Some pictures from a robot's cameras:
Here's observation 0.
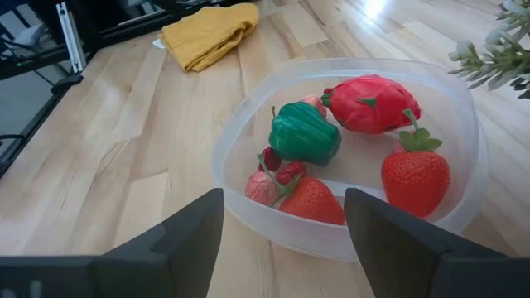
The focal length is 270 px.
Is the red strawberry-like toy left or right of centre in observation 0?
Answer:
right
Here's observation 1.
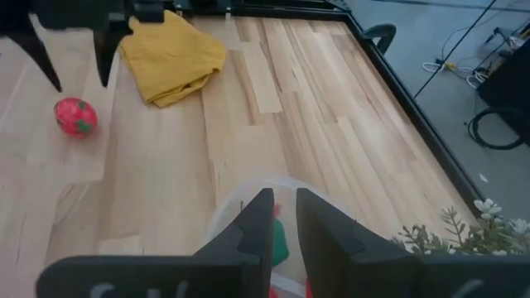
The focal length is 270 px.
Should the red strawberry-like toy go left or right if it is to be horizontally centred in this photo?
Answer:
right
